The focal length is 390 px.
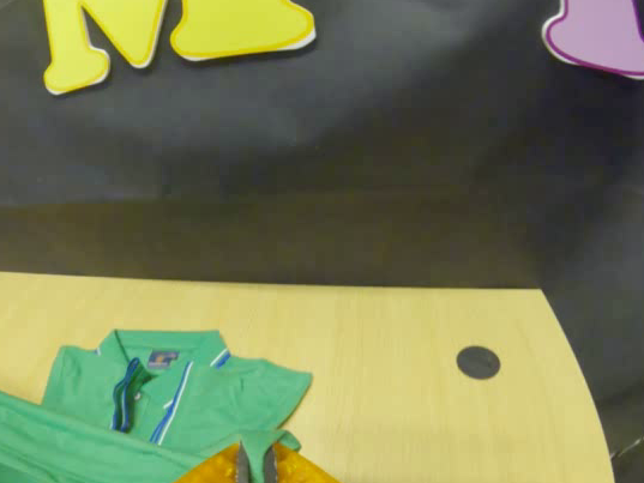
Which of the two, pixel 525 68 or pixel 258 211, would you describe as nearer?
pixel 525 68

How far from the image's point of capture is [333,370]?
1.296ft

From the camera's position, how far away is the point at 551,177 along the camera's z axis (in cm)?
37.5

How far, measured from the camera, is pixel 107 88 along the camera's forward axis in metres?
0.366

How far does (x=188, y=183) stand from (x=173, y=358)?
236 millimetres

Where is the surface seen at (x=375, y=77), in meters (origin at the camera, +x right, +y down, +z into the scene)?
(0.057, -0.179, 0.336)

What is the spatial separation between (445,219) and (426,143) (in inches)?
4.36

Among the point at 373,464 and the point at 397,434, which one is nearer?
the point at 373,464

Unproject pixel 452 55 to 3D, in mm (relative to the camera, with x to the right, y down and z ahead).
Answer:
(131, -202, 310)

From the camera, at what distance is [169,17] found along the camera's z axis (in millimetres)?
316

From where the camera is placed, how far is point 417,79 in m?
0.331

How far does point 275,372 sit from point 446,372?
19.1cm

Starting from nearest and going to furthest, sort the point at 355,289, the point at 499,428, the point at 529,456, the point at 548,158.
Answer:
the point at 529,456, the point at 499,428, the point at 548,158, the point at 355,289

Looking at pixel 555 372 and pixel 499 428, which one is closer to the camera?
pixel 499 428

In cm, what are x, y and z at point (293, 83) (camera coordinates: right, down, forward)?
(-2.2, -17.9, 35.0)

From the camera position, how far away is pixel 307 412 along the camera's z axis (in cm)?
34.4

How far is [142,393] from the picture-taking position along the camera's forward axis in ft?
1.144

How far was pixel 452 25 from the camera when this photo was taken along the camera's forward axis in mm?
291

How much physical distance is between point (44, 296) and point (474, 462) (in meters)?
0.671

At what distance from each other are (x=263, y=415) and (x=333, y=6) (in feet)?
1.487

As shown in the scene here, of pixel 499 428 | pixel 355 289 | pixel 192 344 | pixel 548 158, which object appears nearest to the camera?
pixel 499 428

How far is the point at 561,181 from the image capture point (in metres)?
0.375

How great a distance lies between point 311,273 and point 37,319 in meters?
0.433
